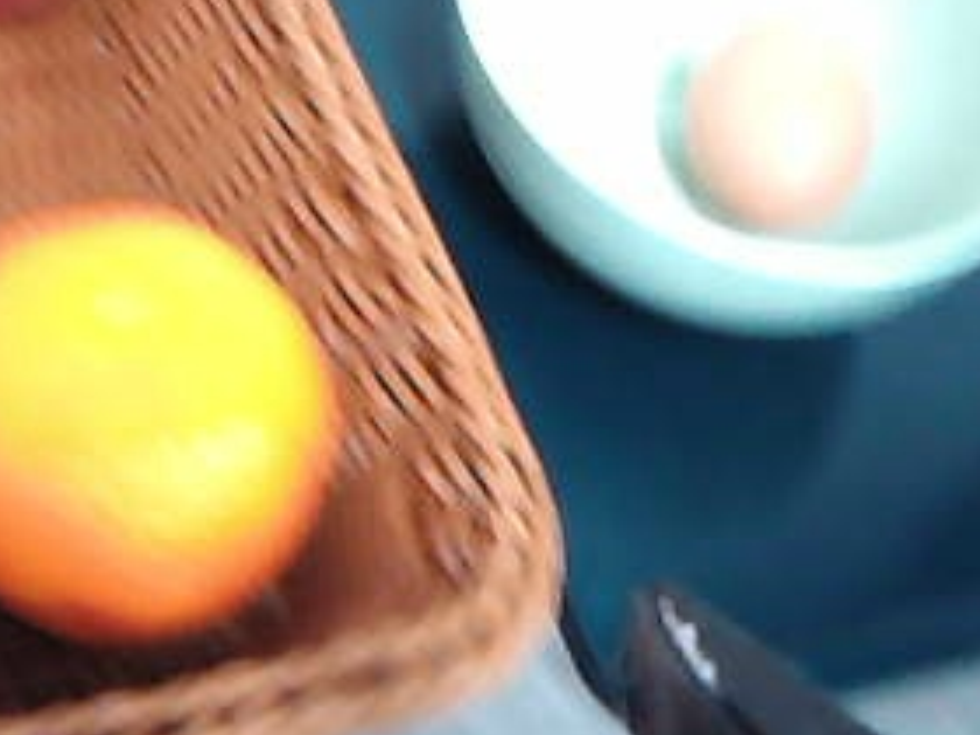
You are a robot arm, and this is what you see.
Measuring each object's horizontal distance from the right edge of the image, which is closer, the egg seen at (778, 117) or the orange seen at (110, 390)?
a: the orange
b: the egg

b

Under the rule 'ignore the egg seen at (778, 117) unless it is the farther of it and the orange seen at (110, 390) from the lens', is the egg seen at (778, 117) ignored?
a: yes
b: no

b

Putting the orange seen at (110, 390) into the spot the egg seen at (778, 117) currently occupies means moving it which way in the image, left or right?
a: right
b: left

a

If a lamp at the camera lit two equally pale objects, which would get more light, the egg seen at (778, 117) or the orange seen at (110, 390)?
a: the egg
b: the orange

b

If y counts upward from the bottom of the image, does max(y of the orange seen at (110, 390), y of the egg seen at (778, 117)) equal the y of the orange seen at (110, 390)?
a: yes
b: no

b

